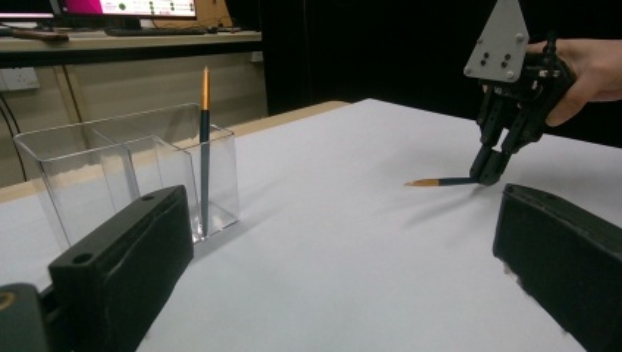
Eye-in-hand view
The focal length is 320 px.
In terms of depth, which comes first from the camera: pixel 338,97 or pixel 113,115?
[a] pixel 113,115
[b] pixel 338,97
[a] pixel 113,115
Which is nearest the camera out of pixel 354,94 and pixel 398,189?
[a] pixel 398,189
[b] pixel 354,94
[a] pixel 398,189
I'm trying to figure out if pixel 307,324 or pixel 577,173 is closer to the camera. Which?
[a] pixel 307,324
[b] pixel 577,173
[a] pixel 307,324
